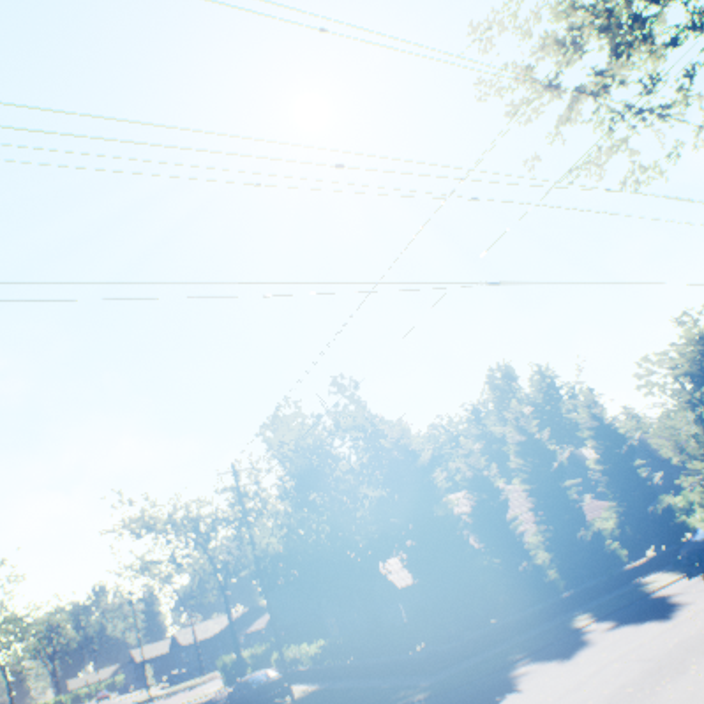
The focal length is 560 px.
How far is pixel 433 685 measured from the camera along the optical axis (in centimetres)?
1858

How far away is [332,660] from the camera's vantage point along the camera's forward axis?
28.9 meters

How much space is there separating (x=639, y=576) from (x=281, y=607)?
127 feet

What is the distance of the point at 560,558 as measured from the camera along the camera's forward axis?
27394mm

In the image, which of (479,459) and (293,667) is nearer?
(479,459)

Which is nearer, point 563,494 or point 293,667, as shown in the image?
point 563,494

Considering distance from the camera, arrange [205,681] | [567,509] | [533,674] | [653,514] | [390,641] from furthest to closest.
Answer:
[205,681]
[653,514]
[567,509]
[390,641]
[533,674]

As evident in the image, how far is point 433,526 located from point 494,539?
3.71 meters

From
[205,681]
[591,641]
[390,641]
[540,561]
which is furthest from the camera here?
[205,681]

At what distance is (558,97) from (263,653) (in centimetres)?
4650

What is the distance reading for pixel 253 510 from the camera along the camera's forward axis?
52454 mm

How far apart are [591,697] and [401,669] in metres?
12.3

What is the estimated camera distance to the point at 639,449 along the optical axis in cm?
6453

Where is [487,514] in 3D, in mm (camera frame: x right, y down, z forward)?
(6707, 8116, 27010)

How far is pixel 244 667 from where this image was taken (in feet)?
149

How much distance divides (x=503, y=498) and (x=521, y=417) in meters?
6.15

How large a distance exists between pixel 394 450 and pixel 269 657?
30819 millimetres

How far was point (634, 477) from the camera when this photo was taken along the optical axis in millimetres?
32256

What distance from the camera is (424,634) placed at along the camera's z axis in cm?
2318

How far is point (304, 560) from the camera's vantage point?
28508 millimetres

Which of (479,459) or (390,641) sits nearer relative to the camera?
(390,641)

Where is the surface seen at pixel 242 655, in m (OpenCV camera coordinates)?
(-9.29, 26.16, 45.99)

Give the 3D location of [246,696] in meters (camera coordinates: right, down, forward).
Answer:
(-5.23, 17.22, 26.54)
